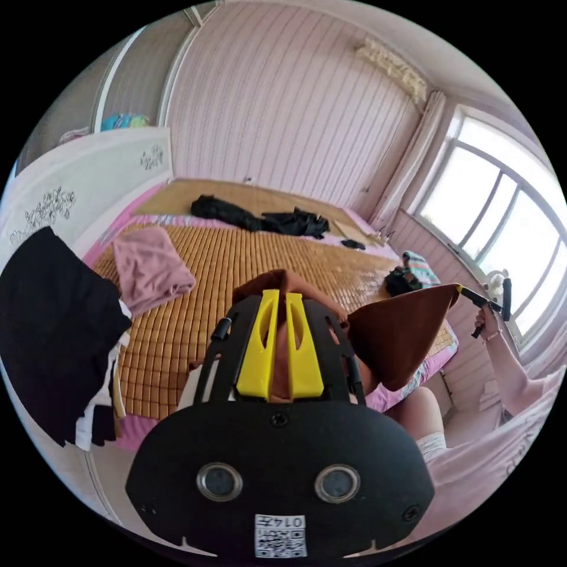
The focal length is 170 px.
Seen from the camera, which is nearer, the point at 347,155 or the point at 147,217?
the point at 147,217

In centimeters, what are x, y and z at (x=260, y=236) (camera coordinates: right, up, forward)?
(-16.3, 33.5, 103.8)

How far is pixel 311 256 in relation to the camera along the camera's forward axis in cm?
104.7

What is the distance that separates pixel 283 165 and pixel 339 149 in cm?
78.9

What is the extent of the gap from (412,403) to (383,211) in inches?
101.86

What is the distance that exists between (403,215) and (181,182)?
312.4 centimetres

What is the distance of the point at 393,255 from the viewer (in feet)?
5.43

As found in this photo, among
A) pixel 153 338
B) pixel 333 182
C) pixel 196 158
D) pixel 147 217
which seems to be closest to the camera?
pixel 153 338

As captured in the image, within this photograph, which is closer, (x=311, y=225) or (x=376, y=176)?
(x=311, y=225)

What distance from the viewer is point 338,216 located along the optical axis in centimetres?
191.9

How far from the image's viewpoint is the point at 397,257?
1.67m

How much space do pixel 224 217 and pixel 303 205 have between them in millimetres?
1065

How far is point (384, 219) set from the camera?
2.28 metres

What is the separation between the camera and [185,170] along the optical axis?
1508 millimetres

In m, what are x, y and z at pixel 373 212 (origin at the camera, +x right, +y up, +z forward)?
(1.490, 1.288, 2.417)

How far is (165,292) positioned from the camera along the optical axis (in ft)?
1.73

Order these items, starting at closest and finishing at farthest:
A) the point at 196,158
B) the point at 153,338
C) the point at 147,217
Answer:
the point at 153,338
the point at 147,217
the point at 196,158

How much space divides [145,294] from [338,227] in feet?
5.47

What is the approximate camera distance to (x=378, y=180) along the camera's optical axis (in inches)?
79.07

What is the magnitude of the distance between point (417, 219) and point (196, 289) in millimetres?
2883

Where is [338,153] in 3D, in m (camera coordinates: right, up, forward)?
(0.689, 1.778, 1.692)

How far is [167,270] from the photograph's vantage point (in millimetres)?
547
